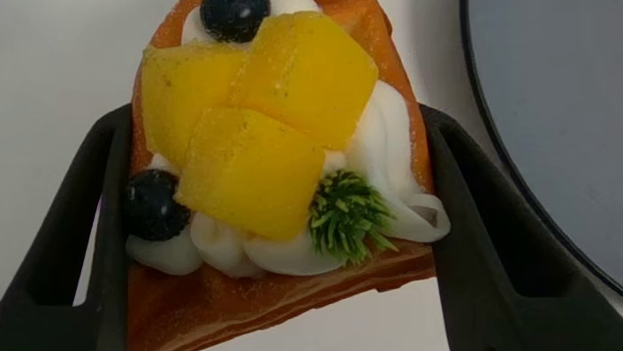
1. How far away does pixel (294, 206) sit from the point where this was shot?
about 96 mm
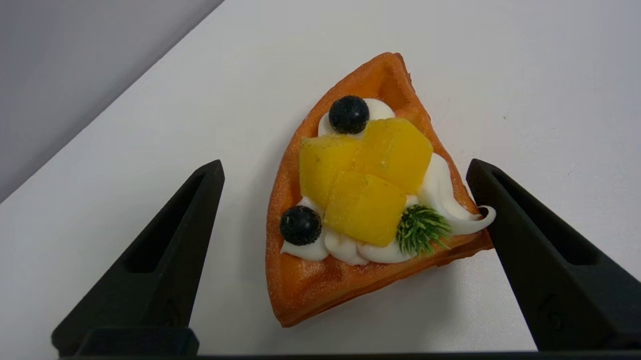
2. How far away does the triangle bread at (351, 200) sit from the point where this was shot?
about 91 mm
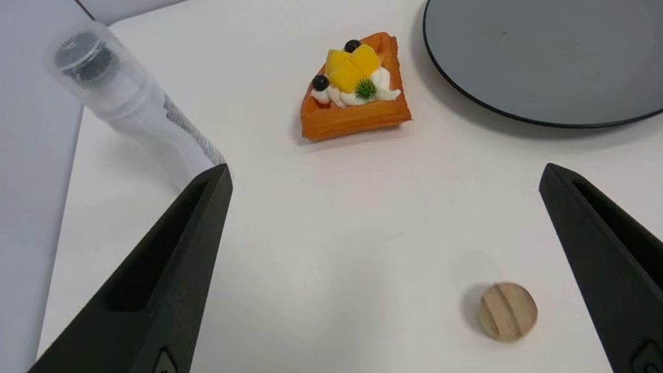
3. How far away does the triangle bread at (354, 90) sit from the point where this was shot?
about 312 mm
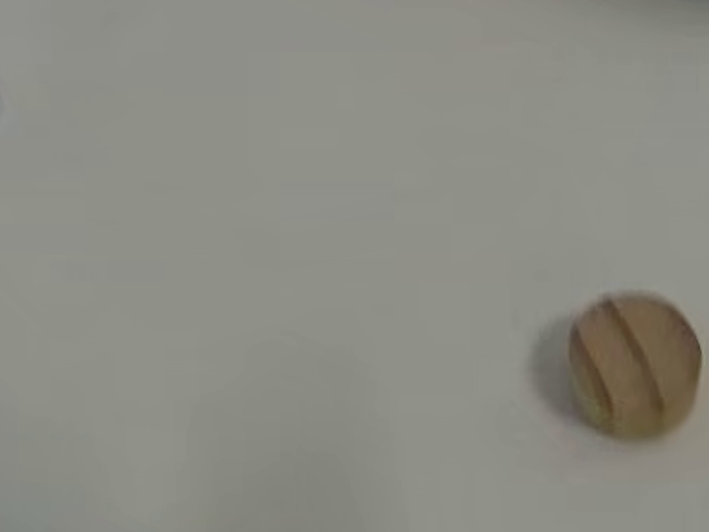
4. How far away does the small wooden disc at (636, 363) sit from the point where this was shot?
about 291 mm
